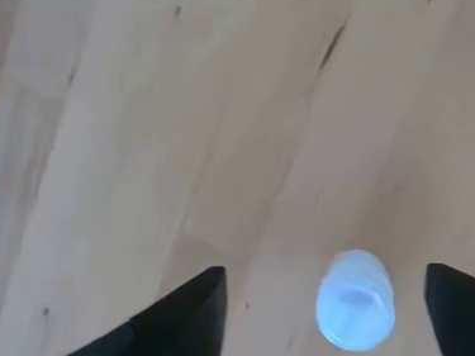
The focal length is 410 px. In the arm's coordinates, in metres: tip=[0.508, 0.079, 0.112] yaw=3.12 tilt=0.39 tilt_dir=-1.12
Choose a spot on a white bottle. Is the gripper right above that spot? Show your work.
White bottle: at (356, 299)
Spot straight below the gripper: (350, 246)
Offset right in the image ~ 0.004 m
Offset up in the image ~ -0.016 m
Image right, in the arm's axes = (cos(yaw), sin(yaw)) = (cos(3.12), sin(3.12)) = (-1.000, 0.022)
Image up, in the arm's axes = (-sin(yaw), cos(yaw)) = (-0.022, -1.000)
Move = offset right * image right + offset up * image up = 0.004 * (-1.000, 0.022) + (-0.016) * (-0.022, -1.000) = (-0.004, 0.016) m
Goal = tip + move = (0.508, 0.079) + (-0.004, 0.016) = (0.504, 0.095) m
Distance to move = sqrt((-0.004)**2 + 0.016**2) = 0.016 m
Lined up (within 0.02 m)? 0.016 < 0.02, so yes
